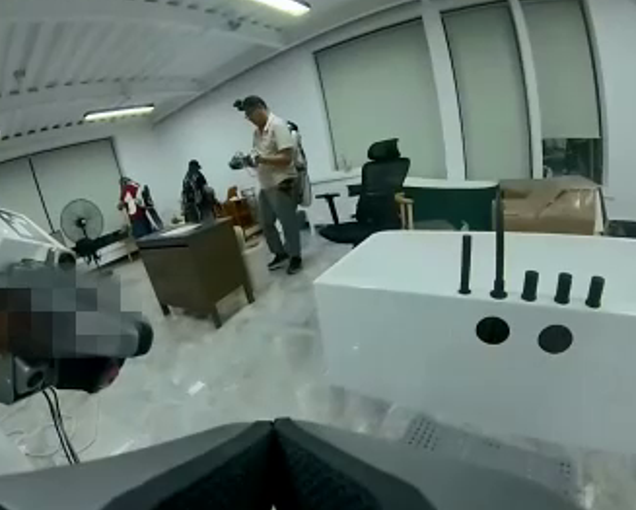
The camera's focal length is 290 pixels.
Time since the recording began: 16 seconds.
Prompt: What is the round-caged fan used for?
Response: It is used to move air and cool a room.

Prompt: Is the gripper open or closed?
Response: It looks closed.

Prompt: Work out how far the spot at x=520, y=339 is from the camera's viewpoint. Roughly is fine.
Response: 0.8 m

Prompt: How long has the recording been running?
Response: 16 seconds

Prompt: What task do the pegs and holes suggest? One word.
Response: Insertion

